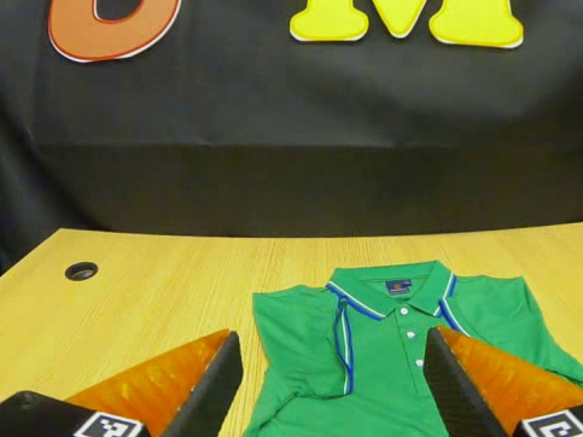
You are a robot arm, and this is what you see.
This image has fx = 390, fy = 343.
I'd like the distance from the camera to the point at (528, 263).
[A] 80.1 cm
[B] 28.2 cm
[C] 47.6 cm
[C] 47.6 cm
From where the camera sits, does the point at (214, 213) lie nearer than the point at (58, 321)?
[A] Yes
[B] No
[B] No
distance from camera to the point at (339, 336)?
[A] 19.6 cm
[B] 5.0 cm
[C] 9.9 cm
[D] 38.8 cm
[D] 38.8 cm
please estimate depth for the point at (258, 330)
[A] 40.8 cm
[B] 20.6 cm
[A] 40.8 cm
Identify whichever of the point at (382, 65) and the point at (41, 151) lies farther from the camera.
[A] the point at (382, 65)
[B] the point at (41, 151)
[B] the point at (41, 151)
